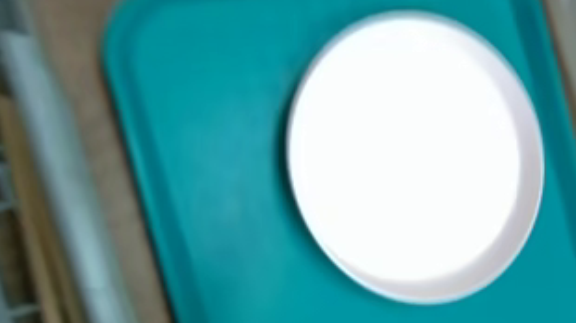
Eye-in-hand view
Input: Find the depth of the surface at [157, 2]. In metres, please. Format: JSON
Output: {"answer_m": 0.368}
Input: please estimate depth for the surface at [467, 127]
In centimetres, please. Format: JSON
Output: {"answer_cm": 41.2}
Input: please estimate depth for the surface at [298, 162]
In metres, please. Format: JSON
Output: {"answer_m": 0.366}
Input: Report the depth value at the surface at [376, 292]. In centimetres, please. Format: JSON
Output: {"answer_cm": 38.5}
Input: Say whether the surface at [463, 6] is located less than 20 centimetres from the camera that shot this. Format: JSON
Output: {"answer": false}
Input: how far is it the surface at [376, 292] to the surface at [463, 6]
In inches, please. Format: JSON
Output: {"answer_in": 8.5}
